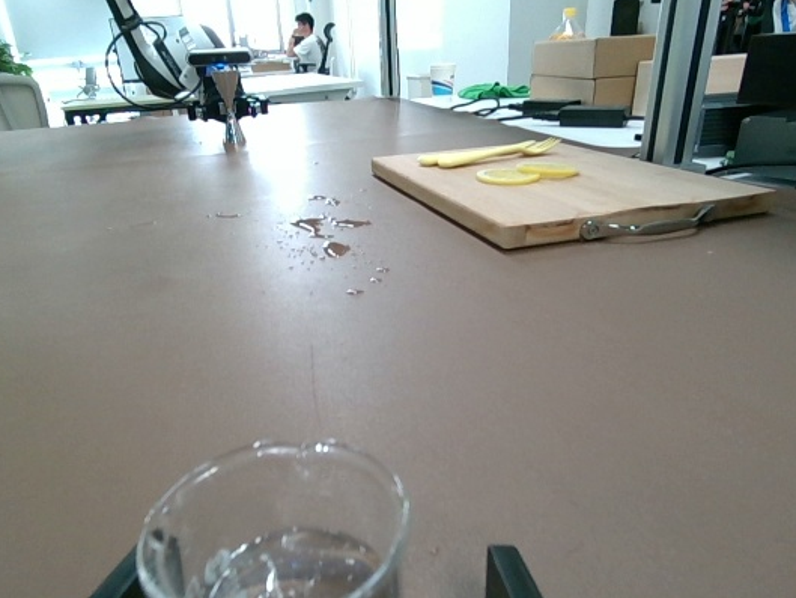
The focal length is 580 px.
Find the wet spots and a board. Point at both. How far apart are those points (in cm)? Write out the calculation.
Wet spots: at (333, 246), depth ≈ 44.5 cm
Board: at (593, 195), depth ≈ 47.4 cm
Gap in the image plane ≈ 21.6 cm
Depth gap = 47.4 - 44.5 = 2.9 cm
Distance = sqrt(gap in the image plane^2 + depth gap^2) = sqrt(21.6^2 + 2.9^2) = 21.8 cm
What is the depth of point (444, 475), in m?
0.202
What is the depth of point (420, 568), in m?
0.166
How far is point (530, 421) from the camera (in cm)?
22.8
